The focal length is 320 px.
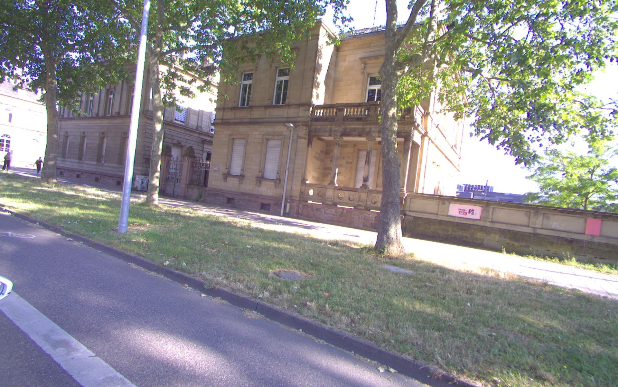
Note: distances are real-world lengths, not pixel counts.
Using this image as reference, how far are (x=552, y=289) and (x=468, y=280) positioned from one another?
1.77 metres

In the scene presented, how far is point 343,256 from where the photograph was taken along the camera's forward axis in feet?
24.2

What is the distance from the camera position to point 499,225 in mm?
11613

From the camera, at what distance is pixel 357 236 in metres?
11.5

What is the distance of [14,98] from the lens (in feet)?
160

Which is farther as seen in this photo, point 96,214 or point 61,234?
point 96,214

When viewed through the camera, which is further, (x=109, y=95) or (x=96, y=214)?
(x=109, y=95)

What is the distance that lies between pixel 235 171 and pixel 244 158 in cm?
115

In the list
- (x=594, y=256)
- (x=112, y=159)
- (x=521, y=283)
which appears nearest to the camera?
(x=521, y=283)

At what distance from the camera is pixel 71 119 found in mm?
29236

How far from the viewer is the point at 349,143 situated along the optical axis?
54.9 ft

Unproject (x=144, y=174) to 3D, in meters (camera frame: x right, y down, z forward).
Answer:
(-12.34, -1.96, 23.57)

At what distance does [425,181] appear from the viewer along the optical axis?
50.6 ft

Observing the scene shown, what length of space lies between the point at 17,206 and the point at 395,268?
11.5 m

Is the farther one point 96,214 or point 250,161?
point 250,161

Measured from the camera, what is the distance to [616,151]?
51.4 ft

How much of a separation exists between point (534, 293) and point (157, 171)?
43.6ft

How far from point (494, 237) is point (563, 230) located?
2.05 m

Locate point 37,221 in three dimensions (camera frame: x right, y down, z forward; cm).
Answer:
(-700, 47, 813)

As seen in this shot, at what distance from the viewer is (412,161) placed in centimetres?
1491

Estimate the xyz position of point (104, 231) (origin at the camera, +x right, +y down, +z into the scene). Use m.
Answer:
(-4.89, 0.66, 7.55)

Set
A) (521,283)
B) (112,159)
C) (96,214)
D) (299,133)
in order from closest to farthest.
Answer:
(521,283) < (96,214) < (299,133) < (112,159)

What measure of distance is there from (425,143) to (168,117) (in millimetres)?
19662
